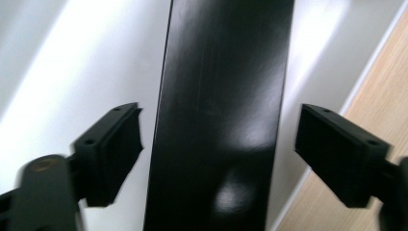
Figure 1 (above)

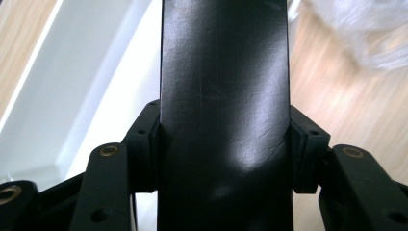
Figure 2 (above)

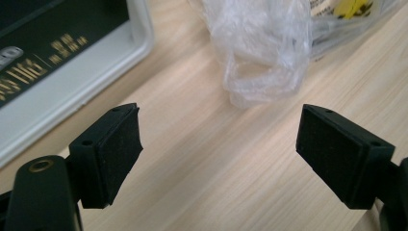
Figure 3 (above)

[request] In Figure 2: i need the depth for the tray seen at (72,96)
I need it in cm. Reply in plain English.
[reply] Maybe 24.6 centimeters.
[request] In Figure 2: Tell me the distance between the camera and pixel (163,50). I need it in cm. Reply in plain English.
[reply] I'd say 8.9 centimeters.
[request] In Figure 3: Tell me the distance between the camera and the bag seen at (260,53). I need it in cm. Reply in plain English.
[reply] Roughly 18.2 centimeters.
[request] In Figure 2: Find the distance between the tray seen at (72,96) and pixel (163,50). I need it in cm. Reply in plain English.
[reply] That's roughly 21.0 centimeters.
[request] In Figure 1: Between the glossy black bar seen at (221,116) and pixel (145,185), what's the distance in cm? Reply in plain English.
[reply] About 8.1 centimeters.
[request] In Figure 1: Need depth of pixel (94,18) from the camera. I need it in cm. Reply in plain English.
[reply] Close to 13.5 centimeters.
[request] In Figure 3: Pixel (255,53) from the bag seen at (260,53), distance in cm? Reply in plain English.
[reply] Around 0.4 centimeters.
